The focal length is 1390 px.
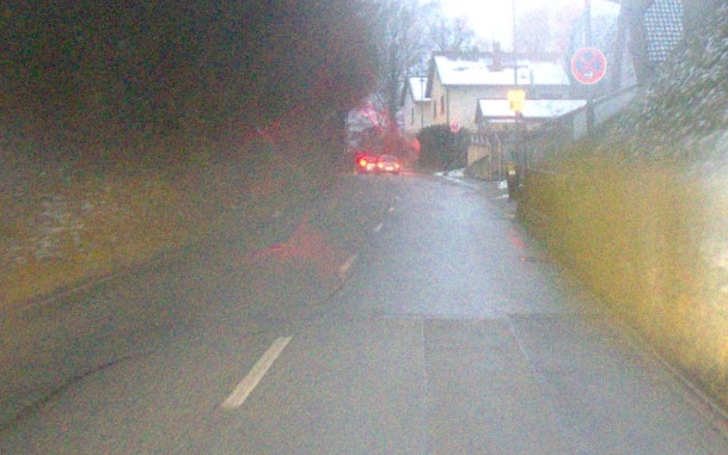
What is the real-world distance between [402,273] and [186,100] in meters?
14.7

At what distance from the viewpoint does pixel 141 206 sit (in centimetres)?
2178

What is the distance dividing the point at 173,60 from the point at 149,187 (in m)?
6.71

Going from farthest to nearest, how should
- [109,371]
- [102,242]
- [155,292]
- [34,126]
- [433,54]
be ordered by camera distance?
[433,54]
[34,126]
[102,242]
[155,292]
[109,371]

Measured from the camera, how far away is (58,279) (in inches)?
626

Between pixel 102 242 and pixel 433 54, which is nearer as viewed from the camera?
pixel 102 242

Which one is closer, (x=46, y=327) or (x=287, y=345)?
(x=287, y=345)

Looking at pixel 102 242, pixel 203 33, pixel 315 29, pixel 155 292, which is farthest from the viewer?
pixel 315 29

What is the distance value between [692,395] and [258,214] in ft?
79.3

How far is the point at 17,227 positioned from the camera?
15.7 metres

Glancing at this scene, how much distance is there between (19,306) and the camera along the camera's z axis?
47.4 feet

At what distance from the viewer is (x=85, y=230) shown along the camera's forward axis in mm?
17784

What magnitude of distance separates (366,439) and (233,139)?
28.0 metres

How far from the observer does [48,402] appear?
29.5 ft

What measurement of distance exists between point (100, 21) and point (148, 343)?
1333cm

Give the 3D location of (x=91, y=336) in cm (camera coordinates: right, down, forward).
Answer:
(-235, 89, 1224)

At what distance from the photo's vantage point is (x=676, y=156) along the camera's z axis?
14139mm

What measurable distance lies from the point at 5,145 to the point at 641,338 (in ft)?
32.2

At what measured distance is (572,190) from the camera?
821 inches

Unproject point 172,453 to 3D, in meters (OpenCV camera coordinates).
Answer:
(-0.99, 1.12, 7.36)

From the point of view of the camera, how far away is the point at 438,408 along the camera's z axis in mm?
8527

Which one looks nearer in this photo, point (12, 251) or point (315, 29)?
point (12, 251)

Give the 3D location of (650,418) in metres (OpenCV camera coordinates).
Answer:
(1.66, 1.05, 8.03)
